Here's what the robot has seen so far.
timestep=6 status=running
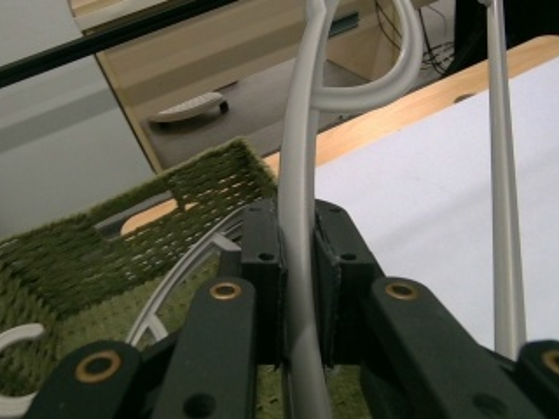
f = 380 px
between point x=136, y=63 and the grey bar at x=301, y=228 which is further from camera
point x=136, y=63

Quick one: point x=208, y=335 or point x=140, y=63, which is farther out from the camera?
point x=140, y=63

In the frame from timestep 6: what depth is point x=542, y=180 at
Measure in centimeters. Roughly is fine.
42

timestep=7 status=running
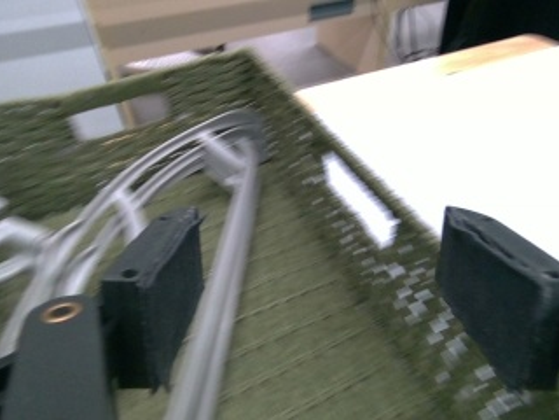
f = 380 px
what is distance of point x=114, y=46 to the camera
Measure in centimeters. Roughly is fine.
129

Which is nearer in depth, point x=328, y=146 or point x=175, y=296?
point x=175, y=296

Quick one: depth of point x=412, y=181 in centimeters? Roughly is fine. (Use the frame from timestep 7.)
39

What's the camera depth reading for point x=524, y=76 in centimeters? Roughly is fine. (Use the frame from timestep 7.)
54

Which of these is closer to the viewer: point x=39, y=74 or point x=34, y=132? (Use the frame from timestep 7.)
point x=34, y=132

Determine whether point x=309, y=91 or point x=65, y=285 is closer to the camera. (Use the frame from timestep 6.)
point x=309, y=91

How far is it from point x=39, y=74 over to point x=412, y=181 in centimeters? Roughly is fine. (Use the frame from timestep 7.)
127

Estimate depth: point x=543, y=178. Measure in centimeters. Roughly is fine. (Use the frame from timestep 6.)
42

